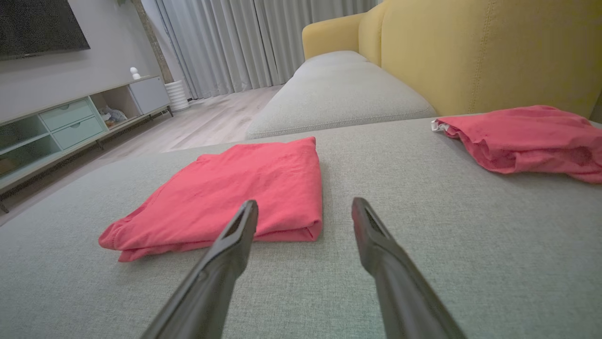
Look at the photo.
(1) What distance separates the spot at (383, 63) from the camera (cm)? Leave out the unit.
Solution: 138.0
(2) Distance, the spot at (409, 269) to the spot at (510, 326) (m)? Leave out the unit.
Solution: 0.133
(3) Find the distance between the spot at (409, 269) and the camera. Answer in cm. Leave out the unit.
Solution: 7.0
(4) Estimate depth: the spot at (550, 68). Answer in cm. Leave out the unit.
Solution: 44.9
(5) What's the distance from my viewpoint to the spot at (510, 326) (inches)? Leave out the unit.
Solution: 5.4
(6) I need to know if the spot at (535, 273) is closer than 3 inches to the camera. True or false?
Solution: false
